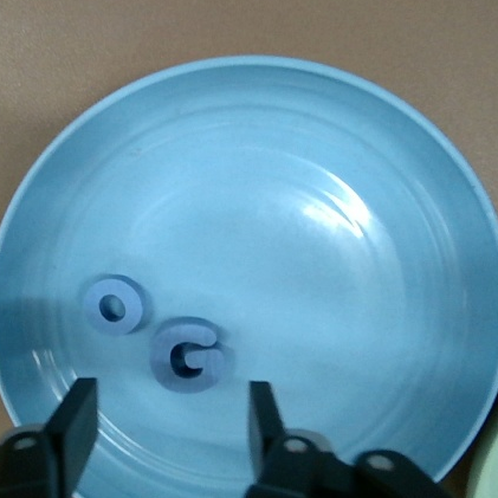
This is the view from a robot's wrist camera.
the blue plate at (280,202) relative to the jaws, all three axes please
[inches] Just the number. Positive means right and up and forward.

+1.7, +3.0, +1.0

